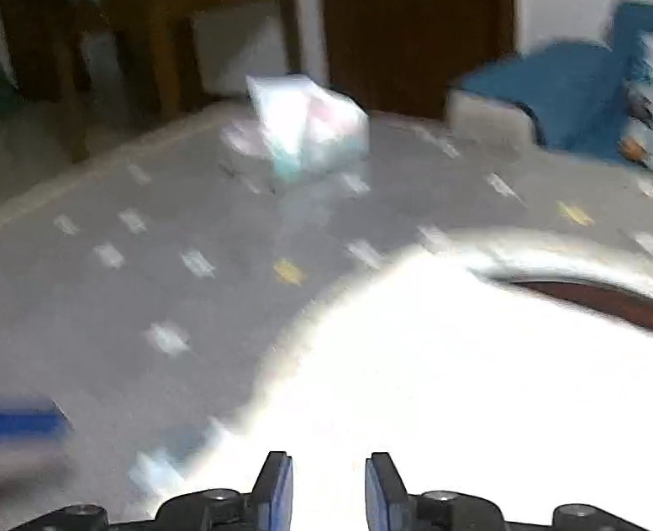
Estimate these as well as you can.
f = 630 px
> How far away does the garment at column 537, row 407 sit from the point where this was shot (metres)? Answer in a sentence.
The camera sees the garment at column 537, row 407 at a depth of 0.32 meters.
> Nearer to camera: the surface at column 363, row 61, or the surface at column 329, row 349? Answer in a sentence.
Between the surface at column 363, row 61 and the surface at column 329, row 349, the lens is nearest to the surface at column 329, row 349.
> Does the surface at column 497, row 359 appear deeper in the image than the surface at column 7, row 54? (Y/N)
N
